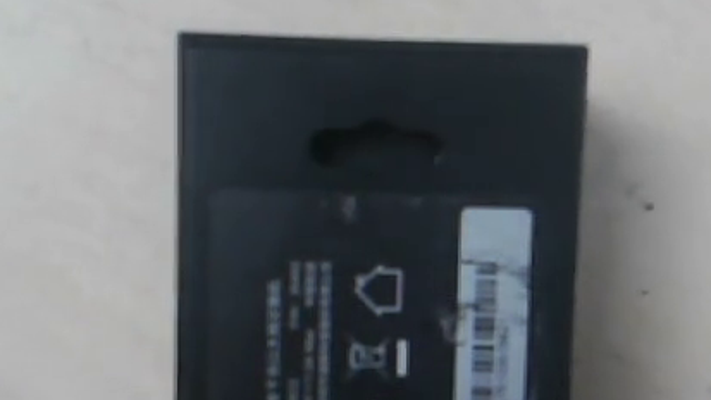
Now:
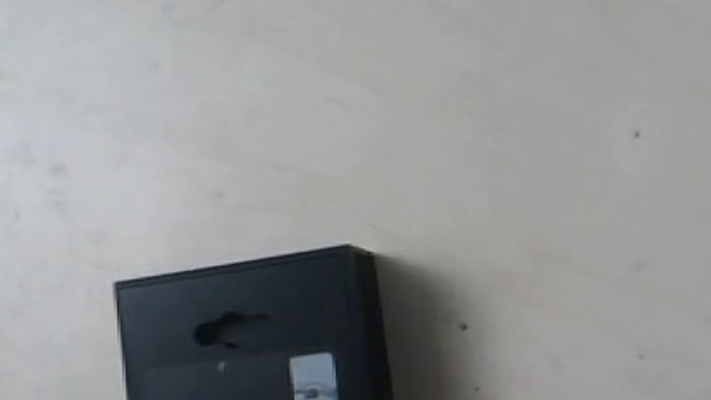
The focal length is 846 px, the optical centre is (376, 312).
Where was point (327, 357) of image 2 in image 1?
[524, 217]
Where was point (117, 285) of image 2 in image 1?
[184, 38]
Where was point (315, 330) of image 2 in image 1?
[511, 171]
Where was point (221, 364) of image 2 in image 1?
[348, 200]
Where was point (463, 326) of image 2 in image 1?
[648, 205]
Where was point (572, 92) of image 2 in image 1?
out of view
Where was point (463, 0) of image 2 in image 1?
out of view
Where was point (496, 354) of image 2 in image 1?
[685, 248]
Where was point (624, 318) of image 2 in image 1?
out of view
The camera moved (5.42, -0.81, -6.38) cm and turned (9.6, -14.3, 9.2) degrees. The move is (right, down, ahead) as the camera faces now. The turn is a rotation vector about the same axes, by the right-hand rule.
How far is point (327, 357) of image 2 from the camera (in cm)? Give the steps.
In image 1: (524, 217)
Lens distortion: small
Corrected for the turn = (524, 217) rotated by (-9.6, 14.3, -9.2) degrees = (747, 316)
Shift in x = 747 - 327 = 420 px
Pixels from centre = 747 - 376 = 371 px
Depth = (focal length * move right - pixels from centre * move ahead) / shift = (846 * 5.42 - 371 * (-6.38)) / 420 = (4585.32 - (-2366.98)) / 420 = 6952.3 / 420 = 16.6 cm
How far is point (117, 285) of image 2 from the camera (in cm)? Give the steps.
In image 1: (184, 38)
Lens distortion: small
Corrected for the turn = (184, 38) rotated by (-9.6, 14.3, -9.2) degrees = (373, 209)
Shift in x = 373 - 117 = 256 px
Pixels from centre = 373 - 376 = -3 px
Depth = (focal length * move right - pixels from centre * move ahead) / shift = (846 * 5.42 - (-3) * (-6.38)) / 256 = (4585.32 - 19.14) / 256 = 4566.18 / 256 = 17.8 cm
